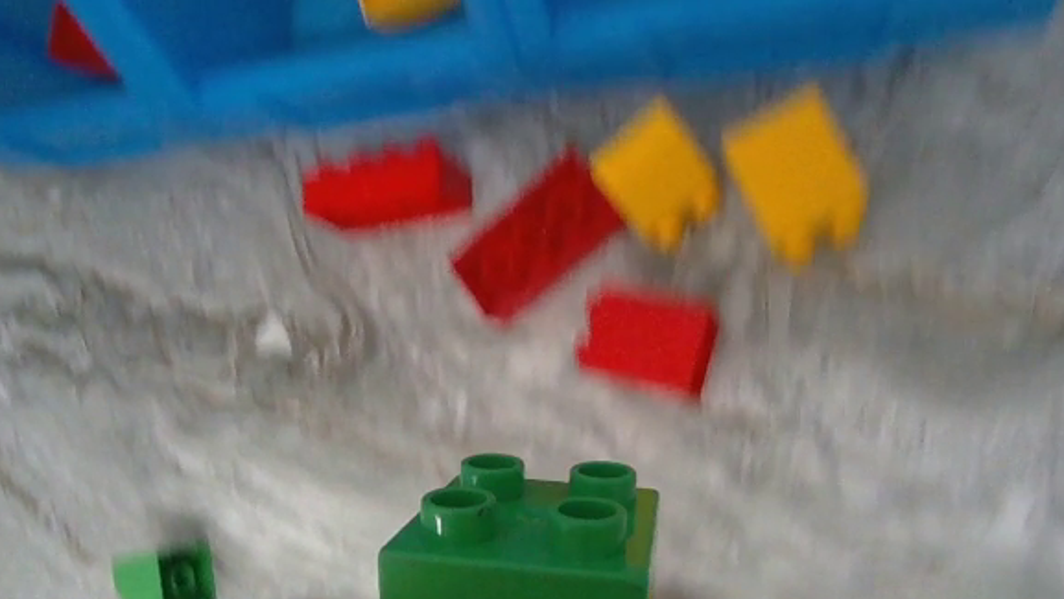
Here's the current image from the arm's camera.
Prompt: I need the width of the small red plastic brick at (x=561, y=218). (Unit: m) No need to be exact.
Response: 0.03 metres or so.

Prompt: Please, the length of the small red plastic brick at (x=561, y=218) in m? No need to be exact.
Response: 0.06 metres.

Prompt: Can you measure the small red plastic brick at (x=561, y=218) to the tall green brick at (x=515, y=577) in m? No need to be exact.
Response: Just about 0.21 metres.

